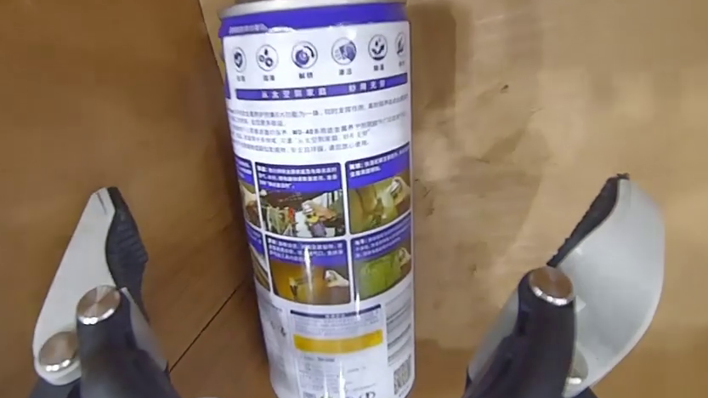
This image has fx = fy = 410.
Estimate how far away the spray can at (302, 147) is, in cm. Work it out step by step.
True size ≈ 5.8 cm
Endpoints: (233, 152), (412, 140)
Apparent size = √((412 - 233)² + (152 - 140)²) = 179 px
Depth = focal length × true size / apparent size = 410 × 5.8 / 179 = 13.3 cm
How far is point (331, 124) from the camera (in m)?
0.116
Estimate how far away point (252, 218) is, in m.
0.139
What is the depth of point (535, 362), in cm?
7.0
